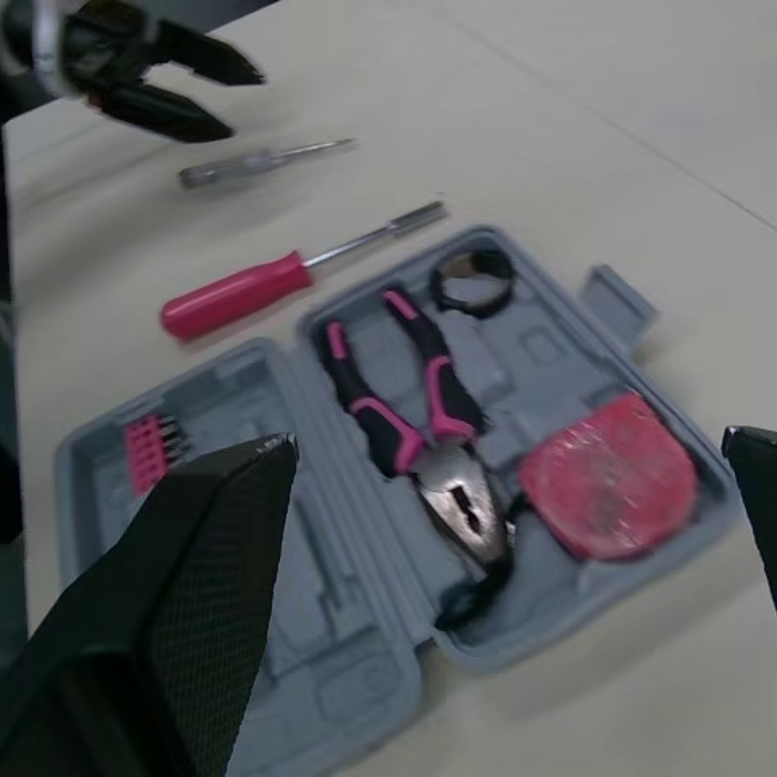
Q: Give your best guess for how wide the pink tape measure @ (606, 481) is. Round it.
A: about 6 cm
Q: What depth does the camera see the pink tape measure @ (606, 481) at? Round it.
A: about 23 cm
